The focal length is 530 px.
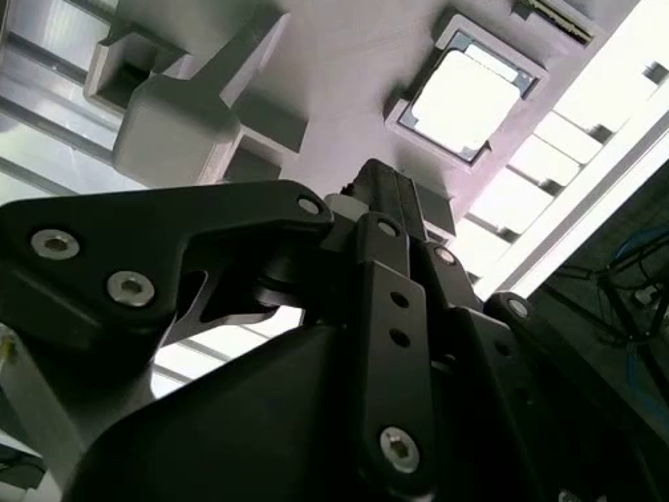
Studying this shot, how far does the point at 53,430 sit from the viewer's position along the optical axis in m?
0.072

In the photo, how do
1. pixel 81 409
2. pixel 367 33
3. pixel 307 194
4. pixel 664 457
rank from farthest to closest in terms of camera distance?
pixel 367 33 → pixel 307 194 → pixel 664 457 → pixel 81 409

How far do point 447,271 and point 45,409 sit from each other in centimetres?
8.5

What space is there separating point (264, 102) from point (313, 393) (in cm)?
22.4

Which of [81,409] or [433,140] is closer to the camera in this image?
[81,409]

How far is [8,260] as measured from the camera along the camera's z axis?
0.071 m

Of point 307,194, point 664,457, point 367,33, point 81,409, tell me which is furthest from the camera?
point 367,33

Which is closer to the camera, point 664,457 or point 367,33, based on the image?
point 664,457

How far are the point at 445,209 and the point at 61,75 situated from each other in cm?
22.1

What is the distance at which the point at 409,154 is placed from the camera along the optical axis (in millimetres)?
289

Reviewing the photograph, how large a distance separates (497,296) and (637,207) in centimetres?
127.2

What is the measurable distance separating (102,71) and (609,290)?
1.180 m

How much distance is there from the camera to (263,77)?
26.8 cm

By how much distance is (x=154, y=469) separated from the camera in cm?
5.8

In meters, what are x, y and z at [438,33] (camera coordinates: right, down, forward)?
(0.051, -0.106, 0.250)

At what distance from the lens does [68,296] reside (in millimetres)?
71

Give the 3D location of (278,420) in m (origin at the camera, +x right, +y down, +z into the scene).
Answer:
(-0.007, 0.022, 0.071)

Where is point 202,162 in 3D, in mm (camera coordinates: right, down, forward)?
(-36, -24, 145)

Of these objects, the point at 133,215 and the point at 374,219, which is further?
the point at 374,219

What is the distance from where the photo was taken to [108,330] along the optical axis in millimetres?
71

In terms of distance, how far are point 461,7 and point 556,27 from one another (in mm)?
45

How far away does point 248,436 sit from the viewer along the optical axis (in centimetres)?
6.7

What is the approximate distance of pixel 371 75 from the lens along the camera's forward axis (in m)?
0.264
